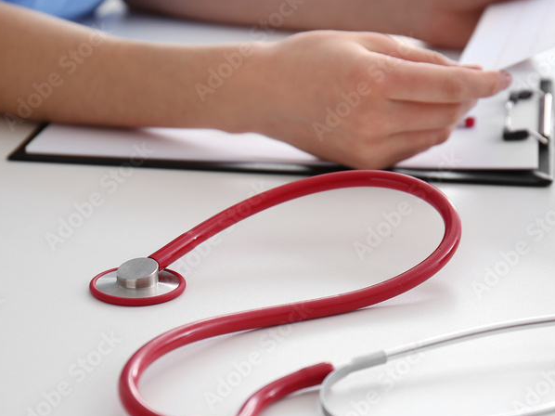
Input: How far is the red stethoscope at column 322, row 375 from the stethoscope chest piece at column 136, row 284, in centimeters? Tell me briefly.
Output: About 11.7 cm.
Input: Estimate how far from the lens the black clipboard at column 320, row 168 is. Report lengths in centimeters. Tell me briefly.
Output: Roughly 76.1 cm from the viewpoint.
Input: What's the camera depth reading for the stethoscope chest piece at column 136, row 284, in centimeters? Answer in a sentence.
Output: I'd estimate 63.5 cm.
